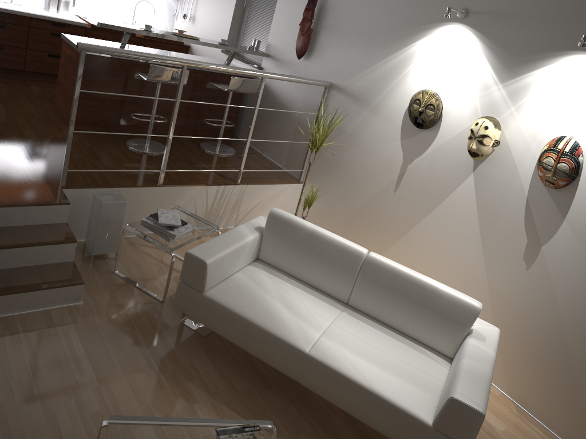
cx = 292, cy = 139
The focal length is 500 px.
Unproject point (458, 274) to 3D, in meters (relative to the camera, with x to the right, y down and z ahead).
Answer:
(1.22, 0.99, 3.69)

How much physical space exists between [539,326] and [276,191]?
251 centimetres

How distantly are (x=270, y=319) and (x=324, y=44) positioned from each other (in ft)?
9.42

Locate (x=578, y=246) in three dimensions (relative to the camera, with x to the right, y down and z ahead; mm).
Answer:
(1749, 653, 3066)

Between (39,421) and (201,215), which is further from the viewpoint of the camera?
(201,215)

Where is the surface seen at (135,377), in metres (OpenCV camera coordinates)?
(-0.85, 1.28, 2.70)

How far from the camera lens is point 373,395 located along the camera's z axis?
8.25 feet

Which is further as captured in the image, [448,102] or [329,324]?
[448,102]

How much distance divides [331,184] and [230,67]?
4.91ft

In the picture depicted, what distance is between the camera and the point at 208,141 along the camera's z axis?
5.54m

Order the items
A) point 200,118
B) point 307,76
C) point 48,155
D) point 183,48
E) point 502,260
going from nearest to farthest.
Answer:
point 502,260
point 48,155
point 307,76
point 200,118
point 183,48

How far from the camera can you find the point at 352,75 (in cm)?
459

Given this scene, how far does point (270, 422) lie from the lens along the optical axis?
2332 mm

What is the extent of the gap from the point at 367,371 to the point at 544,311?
1.36 metres

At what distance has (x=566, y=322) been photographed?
310cm

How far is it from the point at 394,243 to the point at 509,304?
1.01m

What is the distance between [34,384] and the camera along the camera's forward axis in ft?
8.17

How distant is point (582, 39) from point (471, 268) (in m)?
1.71

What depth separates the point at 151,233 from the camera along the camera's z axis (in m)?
3.40

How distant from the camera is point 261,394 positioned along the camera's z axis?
282cm

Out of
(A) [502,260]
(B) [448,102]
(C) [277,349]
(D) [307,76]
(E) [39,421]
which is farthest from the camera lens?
(D) [307,76]

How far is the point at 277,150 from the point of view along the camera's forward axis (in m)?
5.40

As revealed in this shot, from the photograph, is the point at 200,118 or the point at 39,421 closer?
the point at 39,421
